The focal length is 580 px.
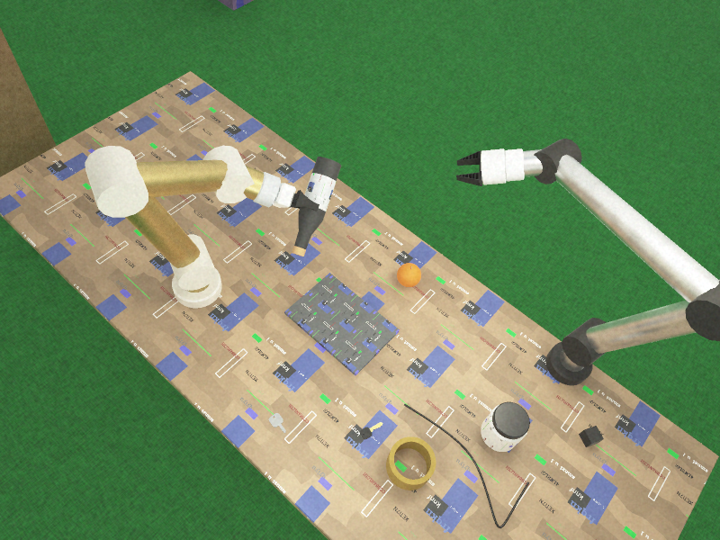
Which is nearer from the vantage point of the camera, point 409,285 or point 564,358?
point 564,358

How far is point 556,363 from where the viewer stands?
1352mm

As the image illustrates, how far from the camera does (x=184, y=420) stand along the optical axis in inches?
74.95

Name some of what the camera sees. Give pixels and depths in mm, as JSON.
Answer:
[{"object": "bottle", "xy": [319, 196], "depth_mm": 1339}, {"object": "block", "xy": [590, 436], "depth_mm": 1265}, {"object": "book", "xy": [342, 323], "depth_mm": 1386}]

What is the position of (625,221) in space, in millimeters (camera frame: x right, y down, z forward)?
(507, -92, 1114)

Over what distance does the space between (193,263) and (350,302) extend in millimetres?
381

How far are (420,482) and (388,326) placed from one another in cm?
37.4

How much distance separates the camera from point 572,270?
7.809ft

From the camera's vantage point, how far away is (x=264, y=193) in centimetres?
128.6

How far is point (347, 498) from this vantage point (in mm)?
1181

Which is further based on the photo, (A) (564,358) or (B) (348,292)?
(B) (348,292)

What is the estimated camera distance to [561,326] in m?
2.230

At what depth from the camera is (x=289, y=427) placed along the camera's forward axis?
1248mm

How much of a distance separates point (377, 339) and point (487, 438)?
0.327 metres

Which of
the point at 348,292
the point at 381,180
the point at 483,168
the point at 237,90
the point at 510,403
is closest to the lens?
the point at 510,403

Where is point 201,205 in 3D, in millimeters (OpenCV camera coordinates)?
(-422, -171, 1553)

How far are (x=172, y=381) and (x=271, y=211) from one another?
518mm

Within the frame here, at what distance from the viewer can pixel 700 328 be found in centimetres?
97.0
